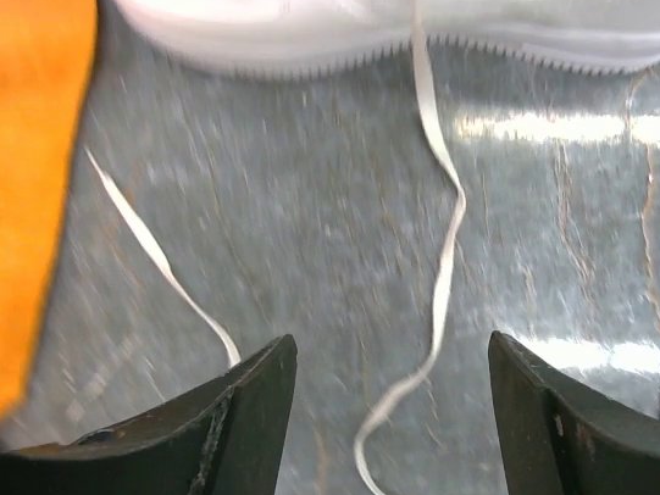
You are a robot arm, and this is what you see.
The lateral offset of the shoe at 261,34 from the gripper fingertips is 6 centimetres to the left.
For the fingertips to be even with the shoe at 261,34, the arm must advance 14 centimetres.
